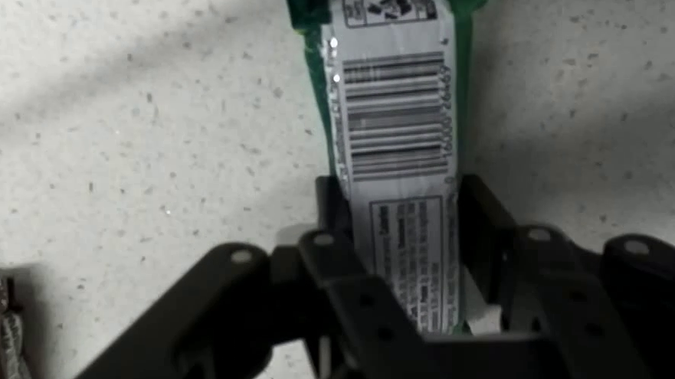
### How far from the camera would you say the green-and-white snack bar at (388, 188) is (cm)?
About 15.4 cm.

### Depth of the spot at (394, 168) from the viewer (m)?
Depth: 0.152 m.

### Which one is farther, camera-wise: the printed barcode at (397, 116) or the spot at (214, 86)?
The spot at (214, 86), it's more distant.

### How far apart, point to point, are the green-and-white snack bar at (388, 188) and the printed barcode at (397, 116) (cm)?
Looks like 2.0 cm.

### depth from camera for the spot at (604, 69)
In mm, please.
Close to 179 mm.

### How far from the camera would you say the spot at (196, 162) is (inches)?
Estimated at 7.3 in.

